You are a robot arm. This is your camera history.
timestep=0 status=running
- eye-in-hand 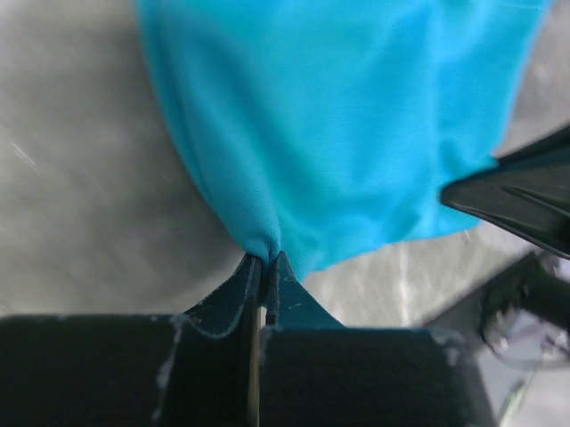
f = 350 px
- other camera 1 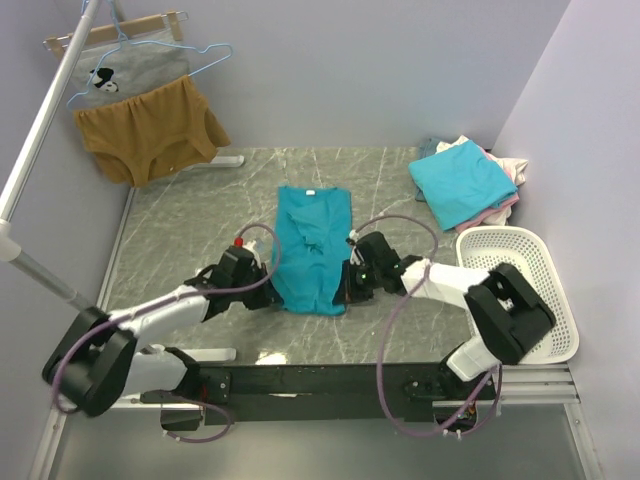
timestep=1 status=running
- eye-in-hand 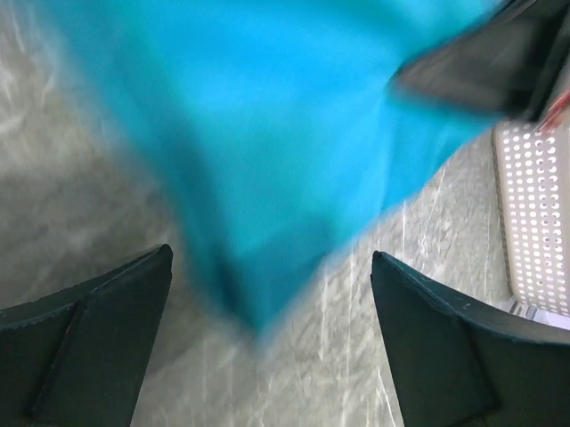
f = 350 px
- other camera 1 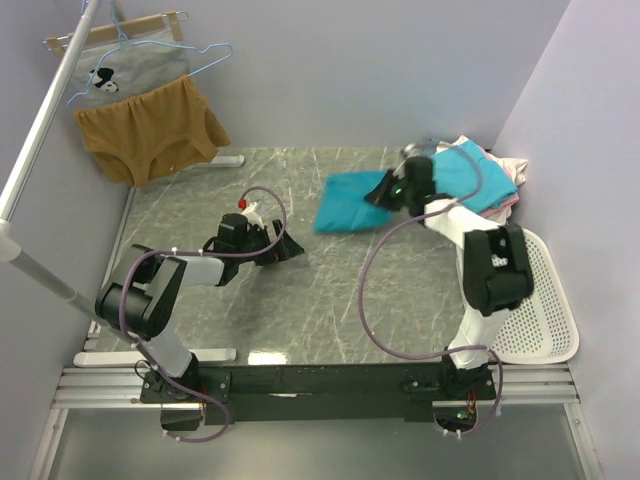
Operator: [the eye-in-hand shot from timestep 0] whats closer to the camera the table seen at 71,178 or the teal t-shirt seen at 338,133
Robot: the table
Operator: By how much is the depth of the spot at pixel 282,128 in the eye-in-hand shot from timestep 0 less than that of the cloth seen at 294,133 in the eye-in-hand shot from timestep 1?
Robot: 0.060 m
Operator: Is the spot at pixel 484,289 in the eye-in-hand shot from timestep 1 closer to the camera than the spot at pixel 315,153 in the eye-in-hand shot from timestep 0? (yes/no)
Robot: no
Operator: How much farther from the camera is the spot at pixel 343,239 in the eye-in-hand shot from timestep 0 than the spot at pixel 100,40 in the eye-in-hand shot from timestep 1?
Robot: 0.053 m
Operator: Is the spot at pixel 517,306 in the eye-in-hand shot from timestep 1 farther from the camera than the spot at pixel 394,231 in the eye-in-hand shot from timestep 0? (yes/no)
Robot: yes
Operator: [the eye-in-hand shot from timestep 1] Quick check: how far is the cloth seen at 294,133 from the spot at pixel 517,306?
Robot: roughly 0.541 m
